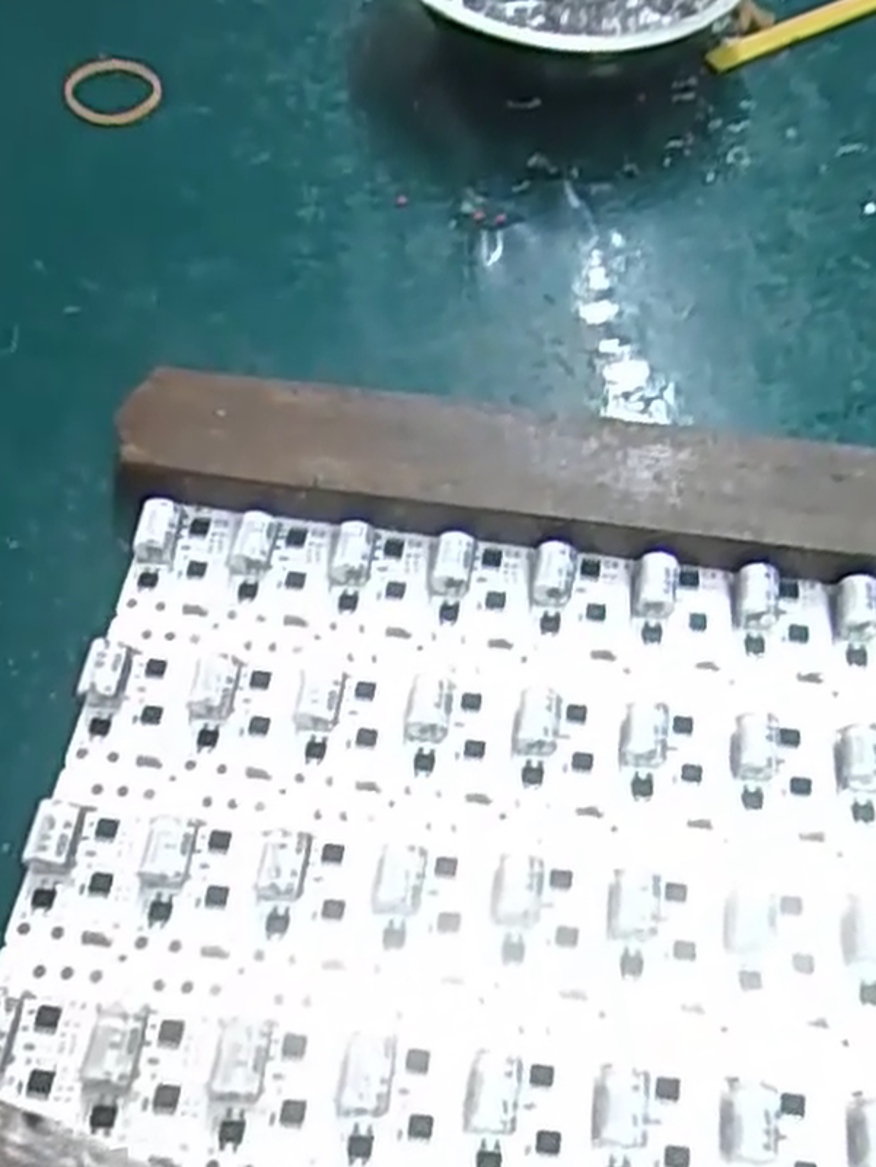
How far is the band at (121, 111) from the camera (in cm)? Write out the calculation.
Edges: (62, 92), (163, 92)
Real span ≈ 3.4 cm
Span in pixels = 163 − 62 = 101 px
Focal length ≈ 1120 px
Depth = focal length × real span / span in pixels = 1120 × 3.4 / 101 = 37.7 cm
